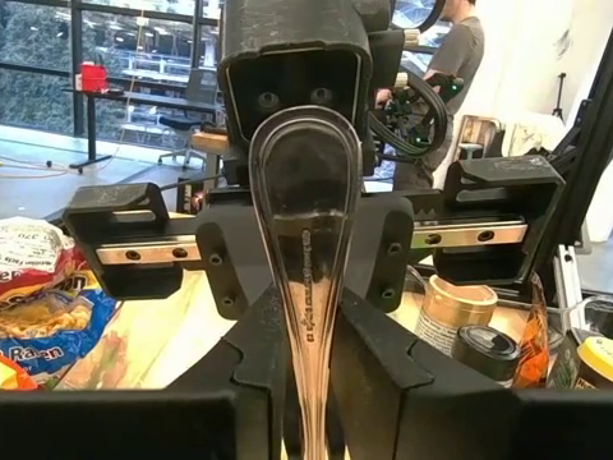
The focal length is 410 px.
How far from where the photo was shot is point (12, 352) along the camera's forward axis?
0.228 metres

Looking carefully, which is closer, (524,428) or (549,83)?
(524,428)

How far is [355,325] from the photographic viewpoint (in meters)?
0.082

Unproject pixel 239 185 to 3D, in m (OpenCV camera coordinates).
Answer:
(-0.027, -0.018, 0.164)

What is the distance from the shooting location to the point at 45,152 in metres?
4.067

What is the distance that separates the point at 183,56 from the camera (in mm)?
4124

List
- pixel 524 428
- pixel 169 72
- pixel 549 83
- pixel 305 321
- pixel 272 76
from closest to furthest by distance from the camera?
pixel 524 428 → pixel 305 321 → pixel 272 76 → pixel 549 83 → pixel 169 72

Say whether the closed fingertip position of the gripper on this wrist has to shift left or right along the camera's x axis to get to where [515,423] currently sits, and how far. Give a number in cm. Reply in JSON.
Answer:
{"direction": "right", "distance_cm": 1.8}

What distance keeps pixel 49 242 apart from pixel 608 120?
0.653 metres

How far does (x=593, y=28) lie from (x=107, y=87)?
14.535ft

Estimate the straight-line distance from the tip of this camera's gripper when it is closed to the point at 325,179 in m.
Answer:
0.037

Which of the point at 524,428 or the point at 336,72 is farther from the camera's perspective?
the point at 336,72

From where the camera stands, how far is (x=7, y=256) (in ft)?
0.798

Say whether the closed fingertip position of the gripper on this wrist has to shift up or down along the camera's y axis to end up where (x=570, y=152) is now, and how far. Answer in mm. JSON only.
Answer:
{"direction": "up", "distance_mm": 123}

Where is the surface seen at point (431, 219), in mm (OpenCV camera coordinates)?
(49, -4, 169)

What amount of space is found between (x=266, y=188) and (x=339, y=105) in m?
0.066

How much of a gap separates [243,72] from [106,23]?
187.46 inches

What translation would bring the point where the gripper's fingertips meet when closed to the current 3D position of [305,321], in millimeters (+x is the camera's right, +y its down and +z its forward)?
(-1, 0, -20)

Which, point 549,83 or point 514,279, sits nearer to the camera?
point 514,279

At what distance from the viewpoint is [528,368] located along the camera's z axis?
1.302 ft

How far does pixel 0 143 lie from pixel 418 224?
5.137m

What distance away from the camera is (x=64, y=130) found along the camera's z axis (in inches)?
165.23

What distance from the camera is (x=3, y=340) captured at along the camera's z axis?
0.232 meters

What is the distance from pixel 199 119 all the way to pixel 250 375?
4.485 meters

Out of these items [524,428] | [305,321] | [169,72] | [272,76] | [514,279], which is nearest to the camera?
[524,428]

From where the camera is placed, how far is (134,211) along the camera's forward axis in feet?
0.507

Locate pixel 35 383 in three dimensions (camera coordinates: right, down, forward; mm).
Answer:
(-159, 90, 227)
